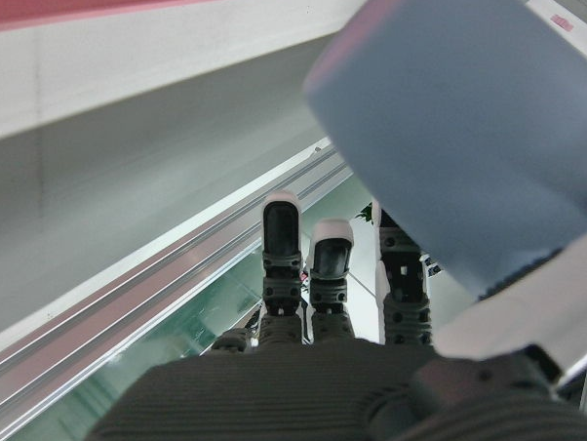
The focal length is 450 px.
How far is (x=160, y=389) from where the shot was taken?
7.9 centimetres

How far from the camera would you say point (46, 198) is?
17.98 inches

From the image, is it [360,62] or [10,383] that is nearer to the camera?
[360,62]

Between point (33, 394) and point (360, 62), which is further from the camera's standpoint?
point (33, 394)

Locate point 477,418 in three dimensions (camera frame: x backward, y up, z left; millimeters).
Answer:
(-61, -27, -25)

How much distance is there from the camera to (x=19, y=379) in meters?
0.267

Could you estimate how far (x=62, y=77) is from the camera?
371mm

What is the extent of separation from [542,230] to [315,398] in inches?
2.40

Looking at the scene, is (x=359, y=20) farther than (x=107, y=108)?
No

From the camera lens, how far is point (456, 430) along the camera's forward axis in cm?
6.0

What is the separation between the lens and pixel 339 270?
212 mm

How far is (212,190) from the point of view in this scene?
0.754 m

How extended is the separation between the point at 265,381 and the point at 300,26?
60.2 cm

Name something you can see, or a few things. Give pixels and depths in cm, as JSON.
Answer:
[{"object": "cup", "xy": [467, 128], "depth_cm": 9.5}]

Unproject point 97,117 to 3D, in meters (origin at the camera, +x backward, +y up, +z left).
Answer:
(-0.433, 0.098, 0.187)

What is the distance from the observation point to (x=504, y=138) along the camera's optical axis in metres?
0.093

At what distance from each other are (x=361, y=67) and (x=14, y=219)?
44.8 centimetres

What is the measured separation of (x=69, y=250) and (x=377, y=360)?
554 mm
